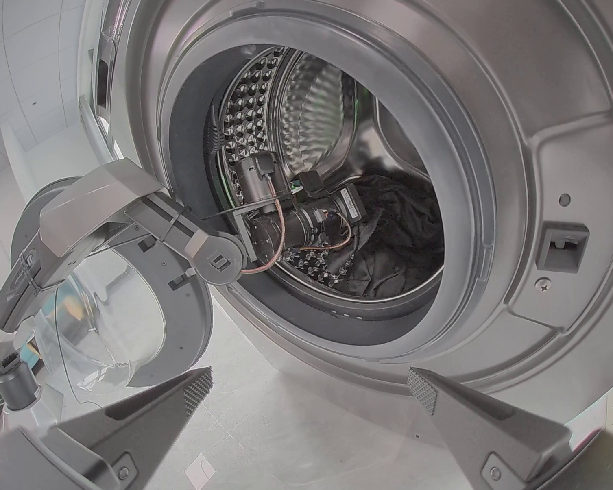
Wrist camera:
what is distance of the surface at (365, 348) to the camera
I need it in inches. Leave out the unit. 7.5
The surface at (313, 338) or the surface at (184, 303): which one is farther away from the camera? surface at (184, 303)
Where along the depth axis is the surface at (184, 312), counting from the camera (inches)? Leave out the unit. 12.4
